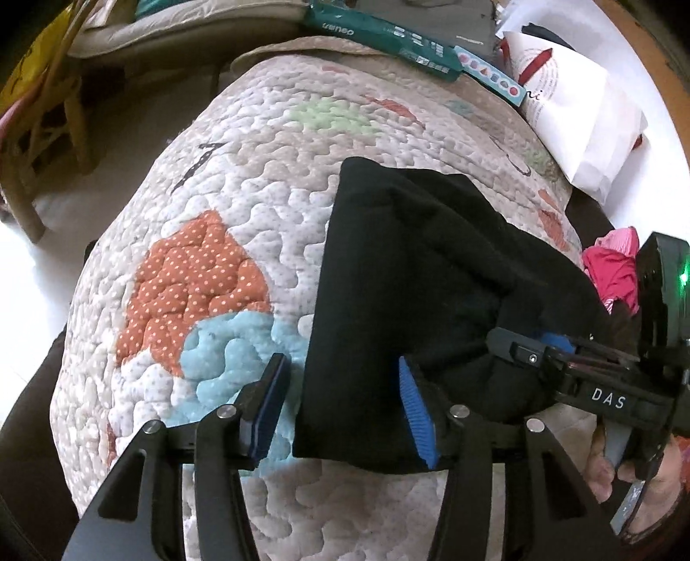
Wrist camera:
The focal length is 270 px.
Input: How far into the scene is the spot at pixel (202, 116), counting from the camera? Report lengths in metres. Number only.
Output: 0.215
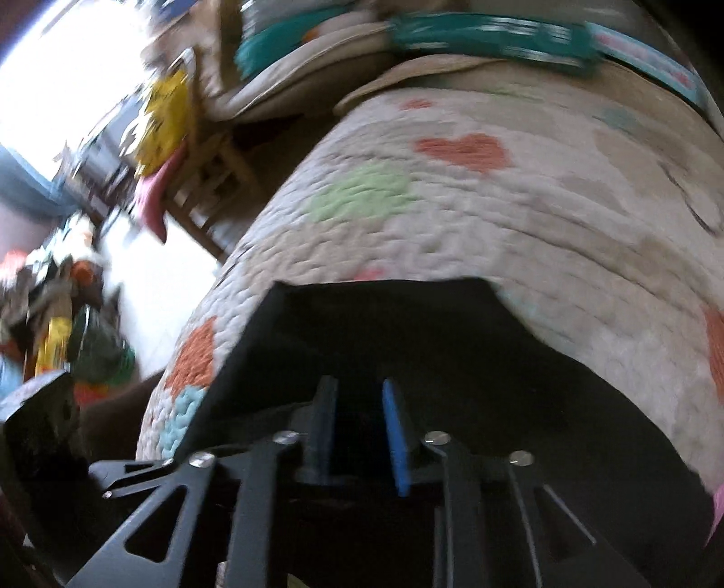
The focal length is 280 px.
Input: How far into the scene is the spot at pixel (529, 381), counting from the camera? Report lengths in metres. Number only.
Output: 0.113
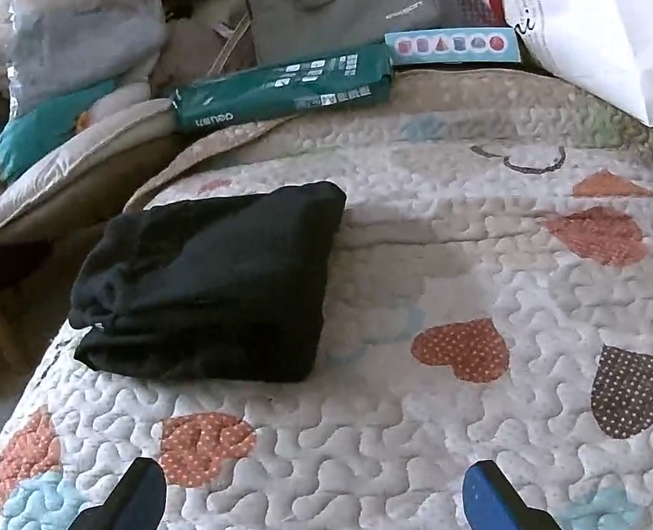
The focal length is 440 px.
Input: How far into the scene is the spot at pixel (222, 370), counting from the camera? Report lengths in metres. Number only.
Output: 0.261
